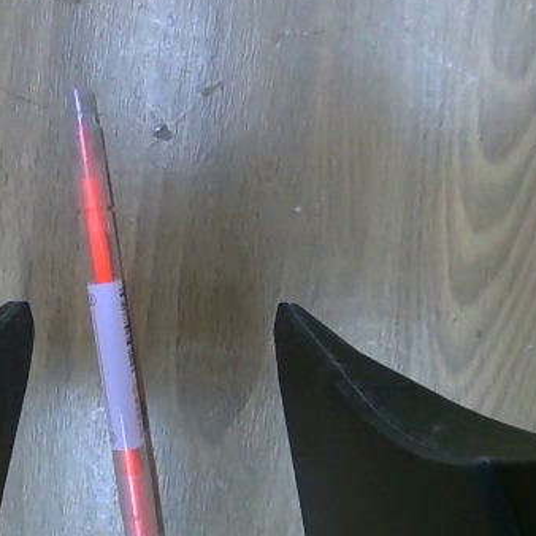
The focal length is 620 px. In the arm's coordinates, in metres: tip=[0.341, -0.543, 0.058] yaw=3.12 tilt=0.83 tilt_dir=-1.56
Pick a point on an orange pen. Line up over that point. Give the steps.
Orange pen: at (108, 314)
Going straight down, the gripper lands at: (161, 298)
Error right in the image ≈ -0.014 m
Error up in the image ≈ -0.004 m
Image right, in the arm's axes = (cos(yaw), sin(yaw)) = (cos(3.12), sin(3.12)) = (-1.000, 0.022)
Image up, in the arm's axes = (-sin(yaw), cos(yaw)) = (-0.022, -1.000)
Move = error right × image right + error up × image up = -0.014 × (-1.000, 0.022) + (-0.004) × (-0.022, -1.000) = (0.014, 0.004) m
Goal = tip + move = (0.341, -0.543) + (0.014, 0.004) = (0.355, -0.539) m
Distance to move = √(0.014² + 0.004²) = 0.015 m
Already lined up (within 0.02 m)? 0.015 < 0.02, so yes
